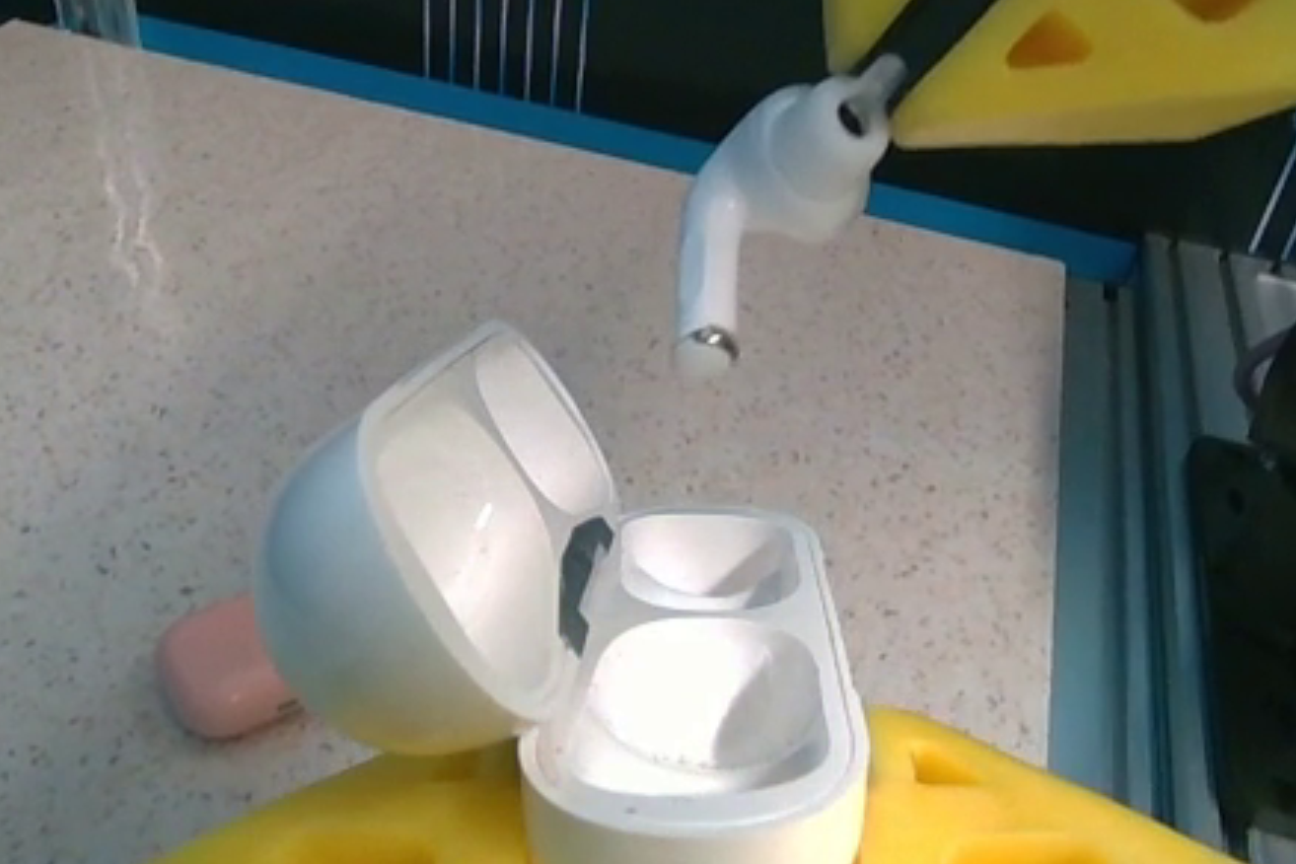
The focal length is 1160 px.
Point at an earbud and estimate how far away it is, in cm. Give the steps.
Location: (756, 199)
Endpoints: (674, 312), (894, 57)
Apparent size = √((894 - 674)² + (312 - 57)²) = 337 px
True size ≈ 3.0 cm
Depth = focal length · true size / apparent size = 1160 · 3.0 / 337 = 10.3 cm
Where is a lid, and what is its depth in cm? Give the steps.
Location: (430, 569)
Endpoints: (345, 427), (549, 699)
Apparent size = √((549 - 345)² + (699 - 427)²) = 340 px
True size ≈ 2.0 cm
Depth = focal length · true size / apparent size = 1160 · 2.0 / 340 = 6.8 cm
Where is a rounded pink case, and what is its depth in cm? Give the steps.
Location: (223, 673)
Endpoints: (192, 614), (245, 736)
Apparent size = √((245 - 192)² + (736 - 614)²) = 133 px
True size ≈ 4.1 cm
Depth = focal length · true size / apparent size = 1160 · 4.1 / 133 = 35.8 cm
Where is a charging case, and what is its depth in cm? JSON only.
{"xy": [687, 732], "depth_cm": 7.5}
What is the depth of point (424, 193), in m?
0.634
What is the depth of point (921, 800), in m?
0.072
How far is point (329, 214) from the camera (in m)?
0.605
